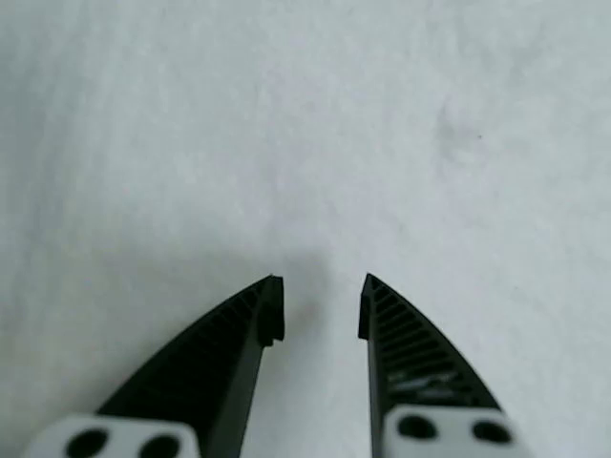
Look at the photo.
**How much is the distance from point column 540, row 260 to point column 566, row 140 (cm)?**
4.5 cm

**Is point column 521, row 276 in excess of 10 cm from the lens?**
yes

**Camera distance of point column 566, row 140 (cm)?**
15.6 cm

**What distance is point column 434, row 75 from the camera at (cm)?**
15.7 cm

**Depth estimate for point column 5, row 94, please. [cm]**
15.0 cm

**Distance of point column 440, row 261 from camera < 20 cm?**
yes

